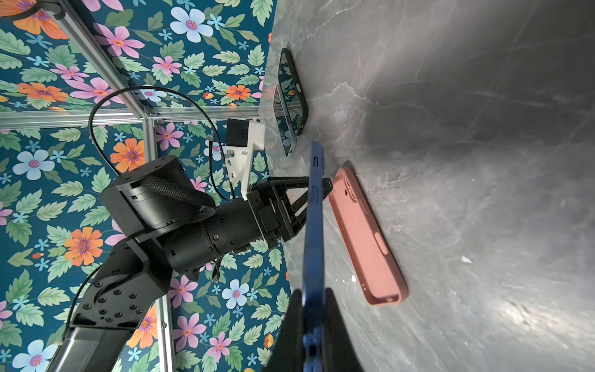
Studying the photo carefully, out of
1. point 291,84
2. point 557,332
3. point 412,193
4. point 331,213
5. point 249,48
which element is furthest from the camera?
point 249,48

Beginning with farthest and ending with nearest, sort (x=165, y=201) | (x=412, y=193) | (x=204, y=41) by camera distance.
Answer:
(x=204, y=41), (x=165, y=201), (x=412, y=193)

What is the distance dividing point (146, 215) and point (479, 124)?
28.6 cm

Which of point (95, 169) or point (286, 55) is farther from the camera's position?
point (95, 169)

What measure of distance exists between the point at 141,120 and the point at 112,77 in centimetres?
21.2

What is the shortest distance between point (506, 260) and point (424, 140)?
0.287 ft

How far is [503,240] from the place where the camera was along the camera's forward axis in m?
0.123

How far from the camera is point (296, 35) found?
362mm

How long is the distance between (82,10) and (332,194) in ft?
1.949

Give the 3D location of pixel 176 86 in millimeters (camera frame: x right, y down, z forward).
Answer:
(-420, -275, 651)

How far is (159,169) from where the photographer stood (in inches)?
7.97

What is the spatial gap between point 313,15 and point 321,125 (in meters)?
0.144

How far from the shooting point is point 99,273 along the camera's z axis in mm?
207

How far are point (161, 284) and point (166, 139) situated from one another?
0.698 metres

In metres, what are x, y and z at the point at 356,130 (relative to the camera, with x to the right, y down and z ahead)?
(0.053, -0.053, 0.241)

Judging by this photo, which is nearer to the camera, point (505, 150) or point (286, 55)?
point (505, 150)

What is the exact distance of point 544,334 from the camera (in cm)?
11.1

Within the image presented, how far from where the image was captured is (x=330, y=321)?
6.8cm

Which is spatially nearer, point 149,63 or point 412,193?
point 412,193

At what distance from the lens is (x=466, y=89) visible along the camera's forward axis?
130 millimetres

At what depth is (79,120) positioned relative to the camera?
2.159ft

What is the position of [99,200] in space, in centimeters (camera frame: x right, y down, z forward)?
(-66.8, 6.0, 65.6)

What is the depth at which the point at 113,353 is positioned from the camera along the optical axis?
0.222 meters
